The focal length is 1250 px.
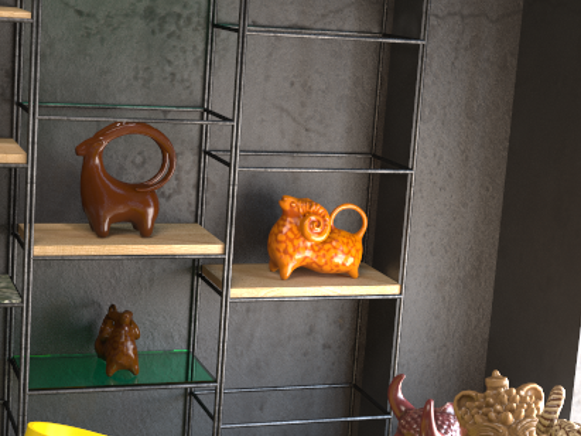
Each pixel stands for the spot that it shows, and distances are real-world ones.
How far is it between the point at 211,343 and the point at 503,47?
1136 millimetres

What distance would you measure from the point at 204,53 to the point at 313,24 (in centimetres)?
31

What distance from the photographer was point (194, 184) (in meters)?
3.35

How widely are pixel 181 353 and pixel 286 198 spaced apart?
52 cm

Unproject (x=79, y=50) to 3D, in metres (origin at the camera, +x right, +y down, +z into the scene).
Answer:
(-0.54, -0.43, 3.17)

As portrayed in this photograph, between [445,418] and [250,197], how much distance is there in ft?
3.64

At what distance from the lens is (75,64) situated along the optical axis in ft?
10.4

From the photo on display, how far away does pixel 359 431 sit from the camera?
3.67 m

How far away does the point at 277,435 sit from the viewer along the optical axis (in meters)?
3.59

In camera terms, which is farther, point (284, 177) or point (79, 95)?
point (284, 177)

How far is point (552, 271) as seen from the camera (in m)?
3.24

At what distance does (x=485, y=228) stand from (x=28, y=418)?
1.34 m

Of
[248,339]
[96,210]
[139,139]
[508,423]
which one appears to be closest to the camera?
[508,423]

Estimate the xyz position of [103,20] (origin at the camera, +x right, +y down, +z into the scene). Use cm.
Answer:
(-48, -50, 318)

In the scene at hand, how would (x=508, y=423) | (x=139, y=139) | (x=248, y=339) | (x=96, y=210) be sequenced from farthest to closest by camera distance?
(x=248, y=339)
(x=139, y=139)
(x=96, y=210)
(x=508, y=423)

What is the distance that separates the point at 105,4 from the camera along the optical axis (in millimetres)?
3172

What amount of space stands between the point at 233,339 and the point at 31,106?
0.95 metres

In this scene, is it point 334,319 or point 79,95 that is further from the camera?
point 334,319

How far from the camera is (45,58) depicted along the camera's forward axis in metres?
3.15

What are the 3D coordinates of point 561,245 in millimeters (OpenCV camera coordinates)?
(692, 70, 3200)

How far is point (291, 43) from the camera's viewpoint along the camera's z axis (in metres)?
3.37

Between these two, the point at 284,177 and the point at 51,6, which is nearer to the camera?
the point at 51,6

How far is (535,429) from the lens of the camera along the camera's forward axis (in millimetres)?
2249
